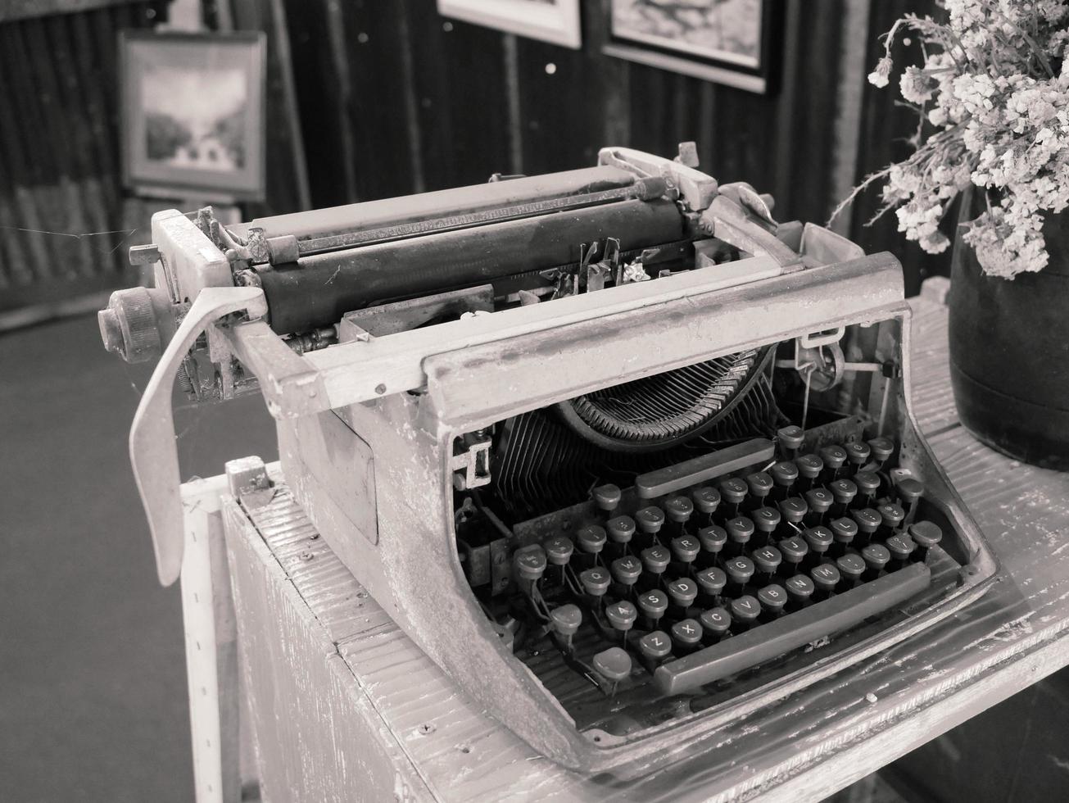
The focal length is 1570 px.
**Longest visible extent of the vintage typewriter? Use metres. Leave out the unit.**
0.492

**Please determine how far apart the typewriter side panel at column 417, row 555 and the vintage typewriter at column 574, row 438 are. Use metres. Leave out the unit.**
0.141

